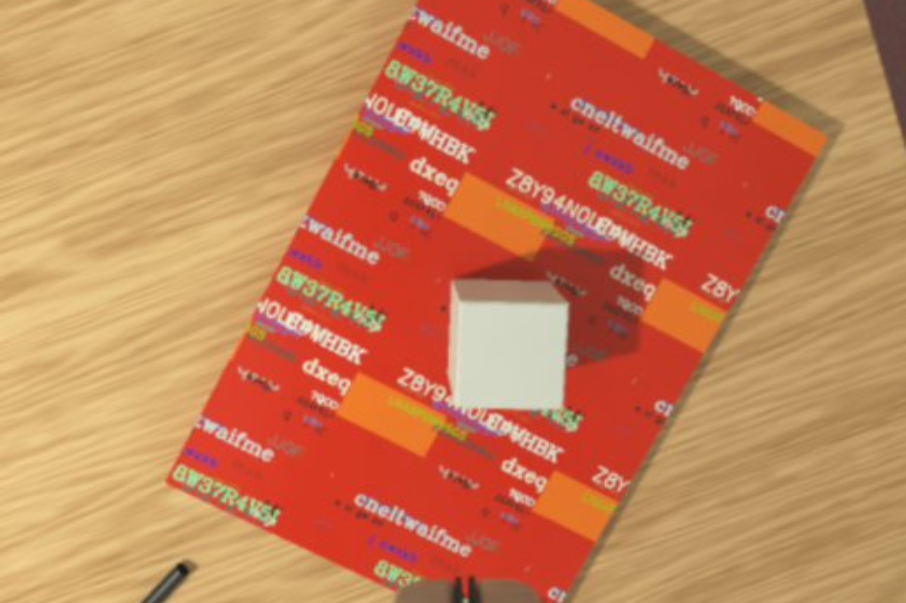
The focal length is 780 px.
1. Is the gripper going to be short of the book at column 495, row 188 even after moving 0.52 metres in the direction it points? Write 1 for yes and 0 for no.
0
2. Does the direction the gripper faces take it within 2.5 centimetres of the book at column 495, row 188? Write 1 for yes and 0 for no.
0
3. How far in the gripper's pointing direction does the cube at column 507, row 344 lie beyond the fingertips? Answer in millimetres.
The cube at column 507, row 344: 170 millimetres.
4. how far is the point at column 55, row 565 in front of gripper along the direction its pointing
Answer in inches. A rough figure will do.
Close to 8 inches.
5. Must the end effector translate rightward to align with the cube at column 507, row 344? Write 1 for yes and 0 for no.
1
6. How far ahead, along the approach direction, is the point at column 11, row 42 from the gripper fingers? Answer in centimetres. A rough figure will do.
22 centimetres more.
